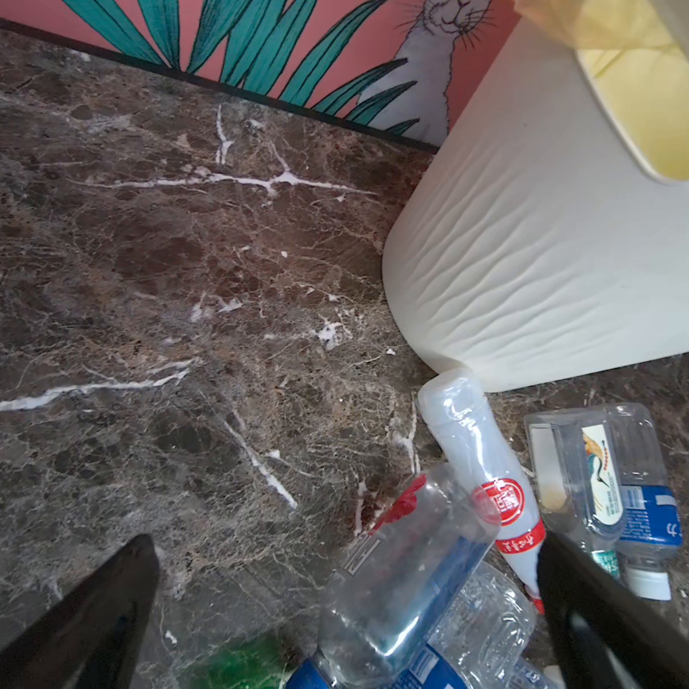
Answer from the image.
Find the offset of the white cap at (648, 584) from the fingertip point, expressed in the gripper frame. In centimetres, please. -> right by 26.8; down by 25.2; forward by 14.9
